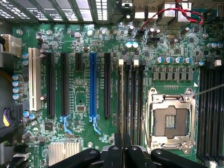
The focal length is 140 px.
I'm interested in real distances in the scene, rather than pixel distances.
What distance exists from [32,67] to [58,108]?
69 millimetres

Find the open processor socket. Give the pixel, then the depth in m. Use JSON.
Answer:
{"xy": [171, 119], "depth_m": 0.210}

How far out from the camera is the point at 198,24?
203mm

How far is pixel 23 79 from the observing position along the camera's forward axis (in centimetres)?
20.1

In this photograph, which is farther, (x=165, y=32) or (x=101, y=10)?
(x=165, y=32)

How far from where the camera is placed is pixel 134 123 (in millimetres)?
209

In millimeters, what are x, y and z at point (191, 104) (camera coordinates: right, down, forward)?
(123, 29, 210)

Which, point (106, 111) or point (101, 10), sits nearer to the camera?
point (101, 10)

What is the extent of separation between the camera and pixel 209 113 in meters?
0.21

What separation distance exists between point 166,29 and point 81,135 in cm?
20.5

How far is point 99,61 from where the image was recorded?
0.669 ft

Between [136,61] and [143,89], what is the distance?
0.05 metres

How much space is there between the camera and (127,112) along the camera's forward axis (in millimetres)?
208

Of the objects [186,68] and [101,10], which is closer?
[101,10]

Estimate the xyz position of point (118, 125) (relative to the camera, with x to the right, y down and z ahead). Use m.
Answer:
(0.011, 0.060, 0.209)

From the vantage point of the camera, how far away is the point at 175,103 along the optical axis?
0.21m

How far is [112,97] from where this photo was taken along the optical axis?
208mm

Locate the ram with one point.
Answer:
(123,117)

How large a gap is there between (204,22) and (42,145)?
0.31 meters
